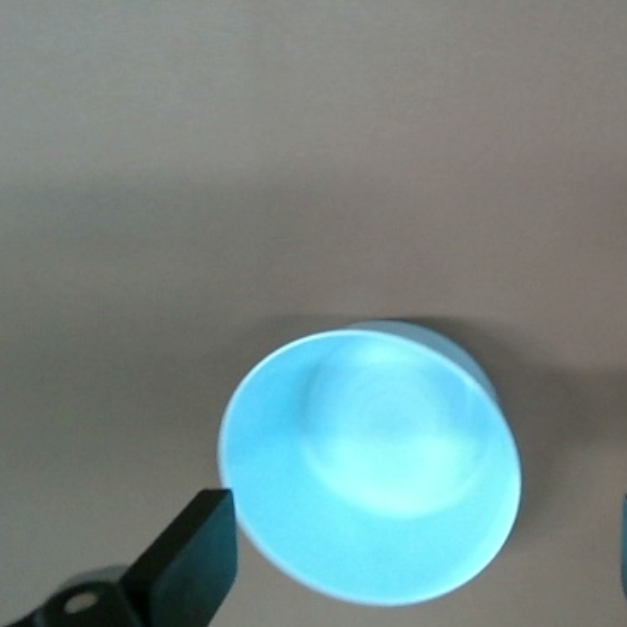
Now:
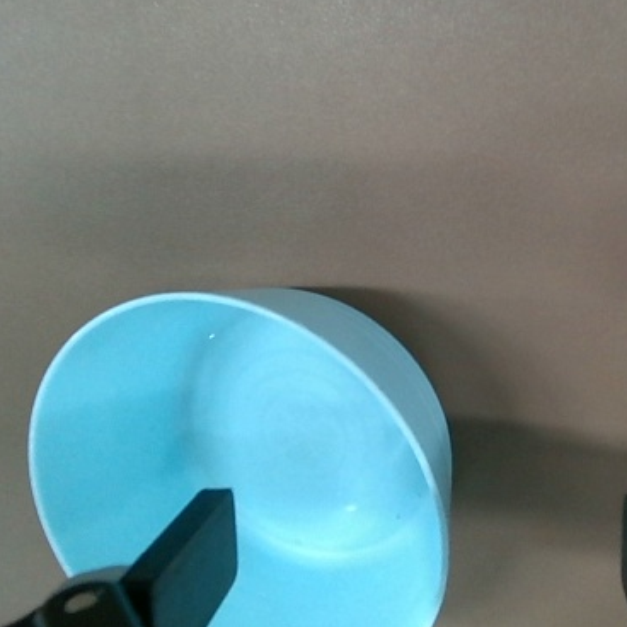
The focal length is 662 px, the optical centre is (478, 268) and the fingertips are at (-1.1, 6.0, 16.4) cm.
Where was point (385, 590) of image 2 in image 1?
[460, 526]
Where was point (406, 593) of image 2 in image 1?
[475, 527]
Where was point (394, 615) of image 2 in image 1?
[467, 544]
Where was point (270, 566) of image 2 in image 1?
[371, 520]
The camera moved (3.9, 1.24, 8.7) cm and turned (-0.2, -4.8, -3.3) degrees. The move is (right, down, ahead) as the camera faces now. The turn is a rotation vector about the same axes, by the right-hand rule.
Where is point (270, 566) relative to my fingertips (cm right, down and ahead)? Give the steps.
Same point in image 1: (371, 520)
Lens distortion: small
Corrected for the turn = (371, 520) rotated by (0.2, 4.8, 3.3) degrees = (413, 510)
Parallax in x = 413 - 270 = 143 px
Pixels from centre = 413 - 478 = -65 px
Depth = (focal length * move right - pixels from centre * move ahead) / parallax = (662 * 3.9 - (-65) * 8.7) / 143 = (2581.8 - (-565.5)) / 143 = 3147.3 / 143 = 22.0 cm
Right of the camera = (x - centre x) * depth / focal length = (270 - 478) * 22.0 / 662 = -6.9 cm
Down from the camera = (y - centre y) * depth / focal length = (566 - 268) * 22.0 / 662 = 9.9 cm
Offset = (right, down, depth) - fingertips = (-6.9, 9.9, 22.0) - (-1.1, 6.0, 16.4) = (-5.8, 3.9, 5.6) cm
Would the fingertips close on that exact spot? no
